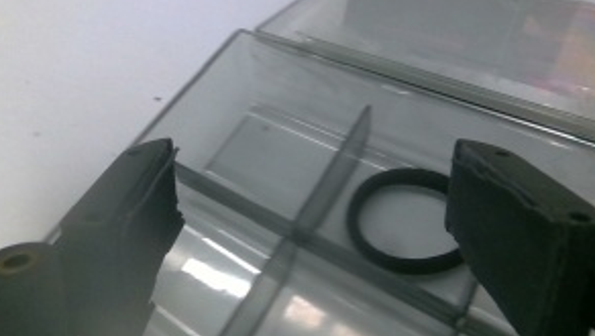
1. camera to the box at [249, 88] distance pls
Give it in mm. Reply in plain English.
The distance from the camera to the box at [249, 88] is 213 mm.
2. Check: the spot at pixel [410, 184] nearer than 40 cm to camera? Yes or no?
yes
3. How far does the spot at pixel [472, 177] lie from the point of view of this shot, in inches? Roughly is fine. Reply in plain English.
The spot at pixel [472, 177] is at a depth of 4 in.
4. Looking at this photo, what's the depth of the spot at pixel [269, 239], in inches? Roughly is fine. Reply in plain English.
The spot at pixel [269, 239] sits 7 in from the camera.
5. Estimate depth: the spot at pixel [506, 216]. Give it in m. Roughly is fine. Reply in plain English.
The camera sees the spot at pixel [506, 216] at a depth of 0.08 m.
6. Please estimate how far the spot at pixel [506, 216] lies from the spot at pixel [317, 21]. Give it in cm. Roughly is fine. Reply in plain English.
A string stretched from the spot at pixel [506, 216] to the spot at pixel [317, 21] would measure 19 cm.
